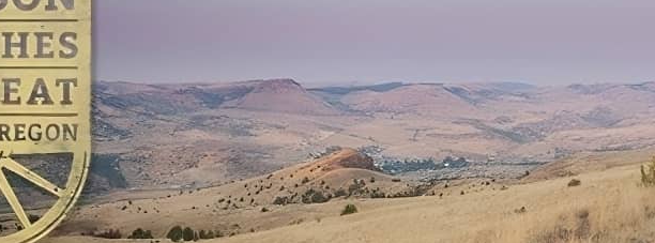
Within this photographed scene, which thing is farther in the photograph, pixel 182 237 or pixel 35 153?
pixel 182 237

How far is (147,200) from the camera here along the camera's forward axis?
5389cm

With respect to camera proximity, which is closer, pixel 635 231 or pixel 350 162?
pixel 635 231

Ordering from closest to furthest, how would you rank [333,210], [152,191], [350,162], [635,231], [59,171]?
[635,231] → [59,171] → [333,210] → [350,162] → [152,191]

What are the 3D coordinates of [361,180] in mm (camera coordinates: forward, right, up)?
(47726, 2377, -4001)

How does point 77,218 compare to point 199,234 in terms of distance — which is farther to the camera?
point 77,218

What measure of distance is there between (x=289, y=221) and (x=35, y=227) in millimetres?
18463

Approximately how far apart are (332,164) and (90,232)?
2460 centimetres

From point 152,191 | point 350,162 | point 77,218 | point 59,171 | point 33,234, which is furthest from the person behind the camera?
point 152,191

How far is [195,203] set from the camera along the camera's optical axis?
1880 inches

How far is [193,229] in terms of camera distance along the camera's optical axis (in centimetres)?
3174

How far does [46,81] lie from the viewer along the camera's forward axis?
9.31 m

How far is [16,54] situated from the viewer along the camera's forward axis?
9.36 metres

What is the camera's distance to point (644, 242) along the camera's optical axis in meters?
7.78

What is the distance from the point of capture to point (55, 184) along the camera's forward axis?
376 inches

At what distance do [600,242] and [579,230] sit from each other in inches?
27.9

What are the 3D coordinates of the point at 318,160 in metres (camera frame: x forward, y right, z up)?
(61.25, -0.67, -3.33)

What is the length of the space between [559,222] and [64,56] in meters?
6.82

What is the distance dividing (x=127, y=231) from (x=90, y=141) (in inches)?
1084

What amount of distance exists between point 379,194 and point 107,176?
155ft

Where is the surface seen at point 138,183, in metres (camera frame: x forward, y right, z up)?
(81.10, -20.71, -6.82)

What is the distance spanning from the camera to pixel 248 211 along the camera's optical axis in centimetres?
3456

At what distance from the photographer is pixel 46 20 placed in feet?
30.7
